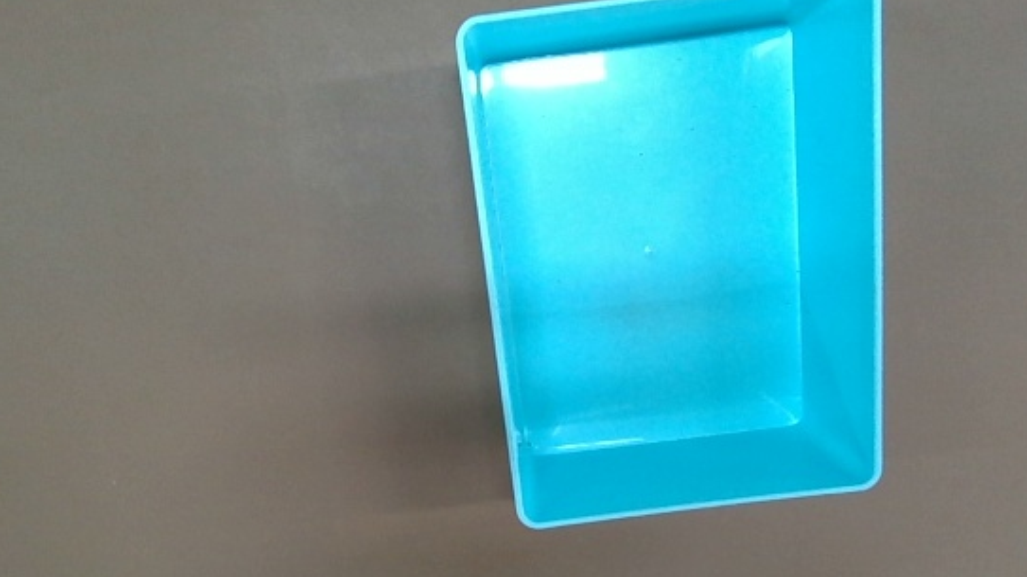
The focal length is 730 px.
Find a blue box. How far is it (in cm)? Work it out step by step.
Position in the image: (678, 144)
Endpoints: (487, 273), (881, 223)
Span in pixels = √((881 − 487)² + (273 − 223)²) = 397 px
Actual span ≈ 25.4 cm
Distance from the camera = focal length × actual span ÷ span in pixels = 730 × 25.4 ÷ 397 = 46.7 cm
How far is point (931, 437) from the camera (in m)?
0.573
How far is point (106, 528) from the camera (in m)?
0.600
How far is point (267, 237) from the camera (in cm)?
53.9
